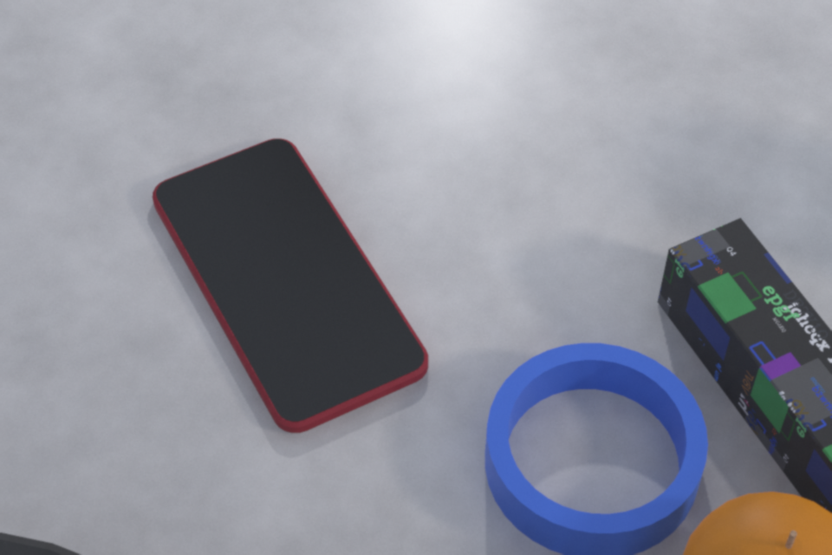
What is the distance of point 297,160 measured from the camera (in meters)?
0.82

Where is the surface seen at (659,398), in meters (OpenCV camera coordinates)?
(0.107, 0.053, 0.731)

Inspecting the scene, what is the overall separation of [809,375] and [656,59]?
23.2 cm

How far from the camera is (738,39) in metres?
0.88

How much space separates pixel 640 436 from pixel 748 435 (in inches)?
1.89

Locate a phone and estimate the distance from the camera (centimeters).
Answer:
(289, 285), 77.5 centimeters

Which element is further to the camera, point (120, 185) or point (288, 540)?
point (120, 185)

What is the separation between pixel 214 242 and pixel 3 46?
0.596 feet

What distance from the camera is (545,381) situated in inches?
28.98

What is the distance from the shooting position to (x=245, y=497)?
0.72 metres

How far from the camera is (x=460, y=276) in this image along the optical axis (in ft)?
2.59

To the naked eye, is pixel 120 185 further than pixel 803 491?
Yes

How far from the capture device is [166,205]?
80.2 centimetres

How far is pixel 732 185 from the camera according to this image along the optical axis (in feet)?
2.70

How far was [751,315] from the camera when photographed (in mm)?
724

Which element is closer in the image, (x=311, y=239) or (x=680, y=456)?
(x=680, y=456)

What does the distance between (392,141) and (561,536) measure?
240 mm

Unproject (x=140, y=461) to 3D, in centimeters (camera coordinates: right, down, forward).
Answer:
(-12.0, 8.0, 72.9)
